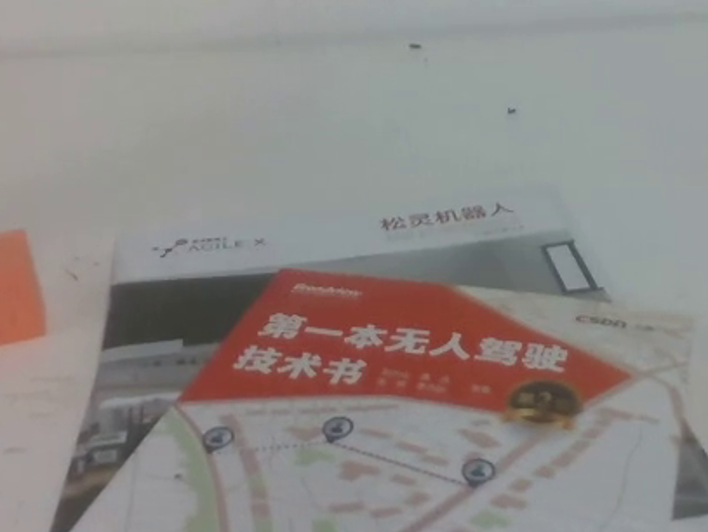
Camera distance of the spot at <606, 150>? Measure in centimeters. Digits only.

59.2

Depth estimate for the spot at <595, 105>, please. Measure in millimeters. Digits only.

651

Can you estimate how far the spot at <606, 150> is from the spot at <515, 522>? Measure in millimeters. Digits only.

322

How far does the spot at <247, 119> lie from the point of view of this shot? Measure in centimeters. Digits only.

68.3

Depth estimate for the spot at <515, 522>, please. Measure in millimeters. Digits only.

320

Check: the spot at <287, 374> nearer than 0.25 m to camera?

No.

